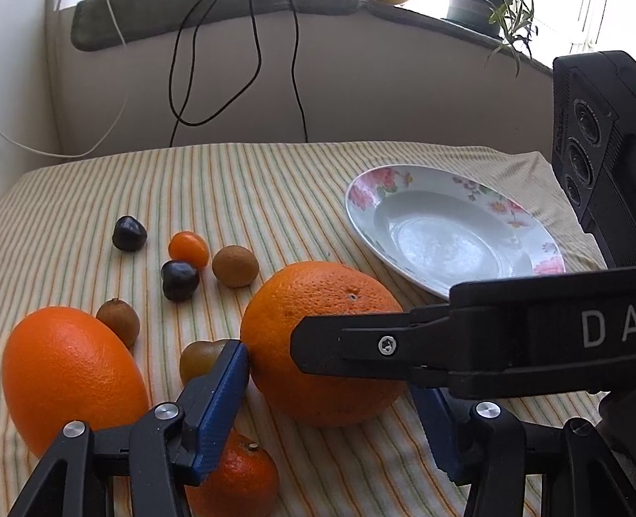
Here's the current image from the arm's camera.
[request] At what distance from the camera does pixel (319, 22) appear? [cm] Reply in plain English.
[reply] The distance from the camera to pixel (319, 22) is 39.6 centimetres.
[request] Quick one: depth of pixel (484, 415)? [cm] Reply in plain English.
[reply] The distance from the camera to pixel (484, 415) is 6.9 centimetres.
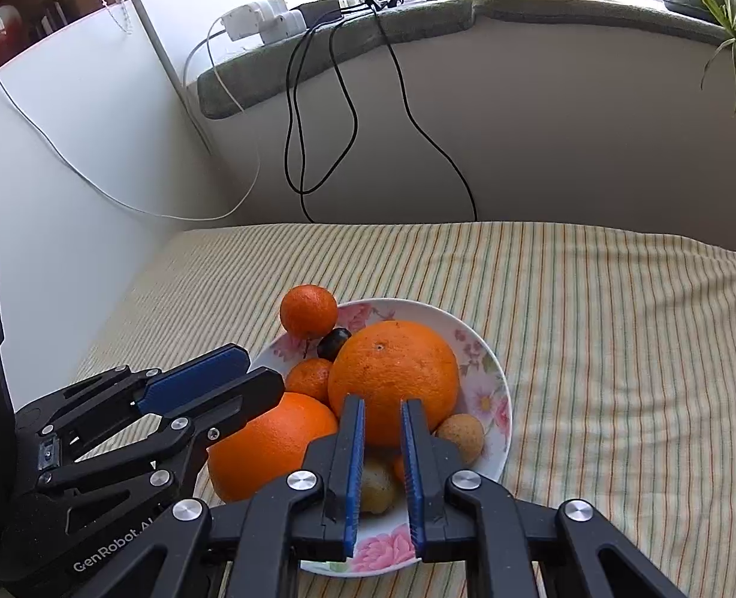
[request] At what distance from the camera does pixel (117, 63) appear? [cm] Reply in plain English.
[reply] The distance from the camera to pixel (117, 63) is 36.7 centimetres.
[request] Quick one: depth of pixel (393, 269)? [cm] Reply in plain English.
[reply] The distance from the camera to pixel (393, 269) is 32.0 centimetres.
